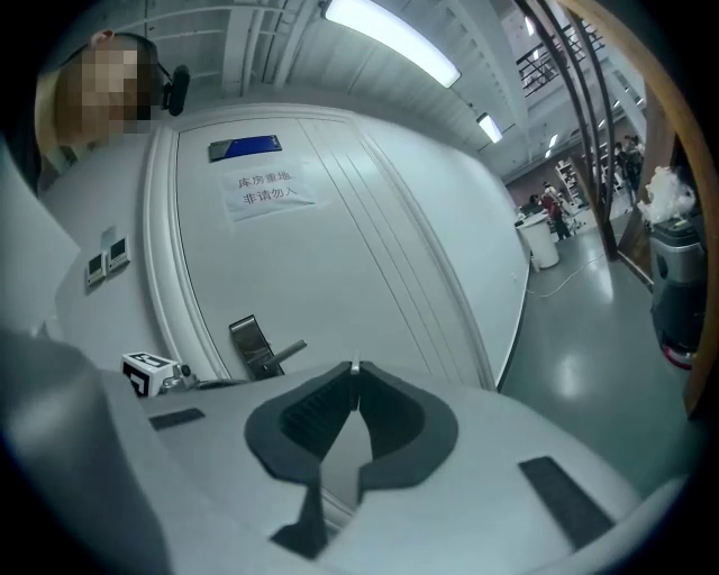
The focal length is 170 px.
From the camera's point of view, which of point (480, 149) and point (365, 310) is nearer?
point (365, 310)

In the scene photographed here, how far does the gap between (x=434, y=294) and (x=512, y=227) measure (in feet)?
8.780

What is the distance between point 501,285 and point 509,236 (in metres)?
1.192

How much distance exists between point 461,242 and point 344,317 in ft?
3.116

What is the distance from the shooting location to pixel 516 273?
157.8 cm

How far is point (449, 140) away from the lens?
5.882ft

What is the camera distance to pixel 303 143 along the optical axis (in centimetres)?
64.6

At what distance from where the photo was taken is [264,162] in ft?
1.757

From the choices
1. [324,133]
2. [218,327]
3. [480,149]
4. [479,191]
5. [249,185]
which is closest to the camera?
[218,327]

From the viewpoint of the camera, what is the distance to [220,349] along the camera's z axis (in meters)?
0.364

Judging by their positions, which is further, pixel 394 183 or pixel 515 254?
pixel 515 254

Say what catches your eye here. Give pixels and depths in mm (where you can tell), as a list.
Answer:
- paper notice (270, 188): 529 mm
- key (353, 367)
- lock plate (253, 341): 403 mm

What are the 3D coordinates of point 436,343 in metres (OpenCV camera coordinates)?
(0.349, 0.271, 0.717)

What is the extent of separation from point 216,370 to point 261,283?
0.274 m

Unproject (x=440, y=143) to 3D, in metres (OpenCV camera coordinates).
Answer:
(0.948, -1.663, 1.544)

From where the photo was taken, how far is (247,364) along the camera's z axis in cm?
38.0

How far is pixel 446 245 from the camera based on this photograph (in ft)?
2.995

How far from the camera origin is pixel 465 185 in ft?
4.695
